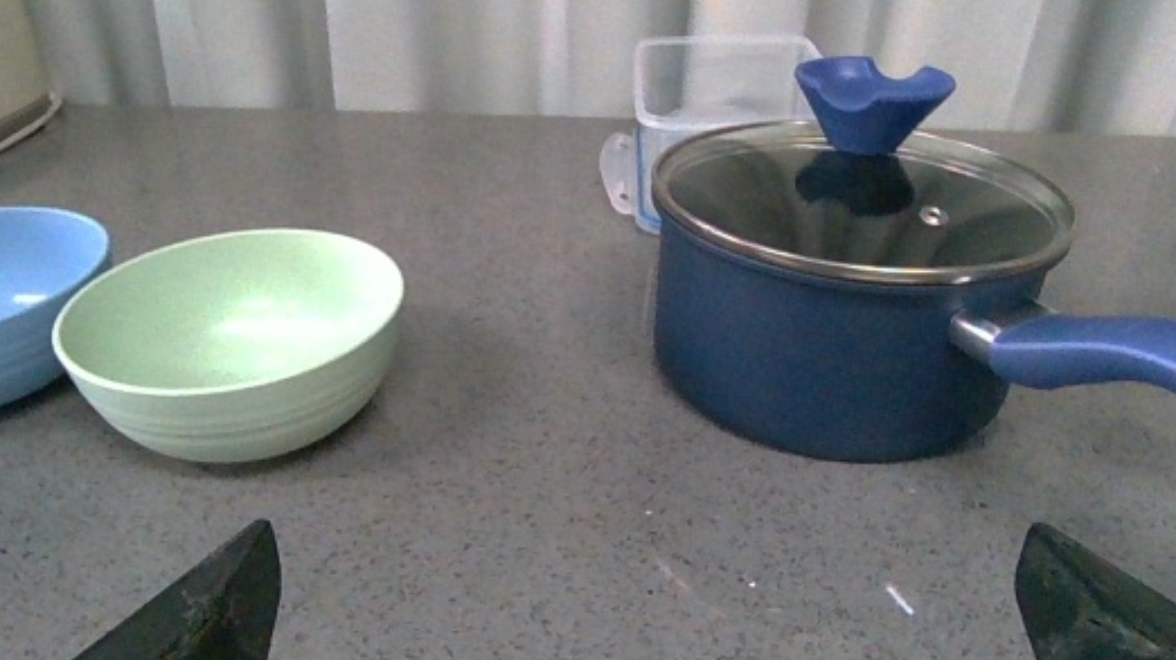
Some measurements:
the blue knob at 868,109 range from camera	13.5 inches
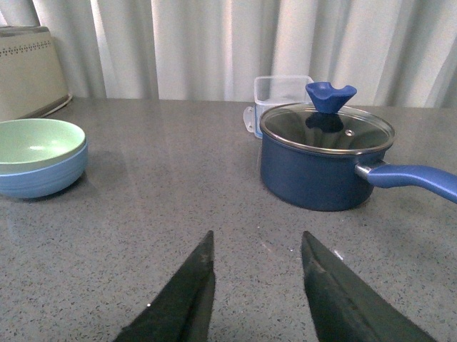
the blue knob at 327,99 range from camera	13.4 inches
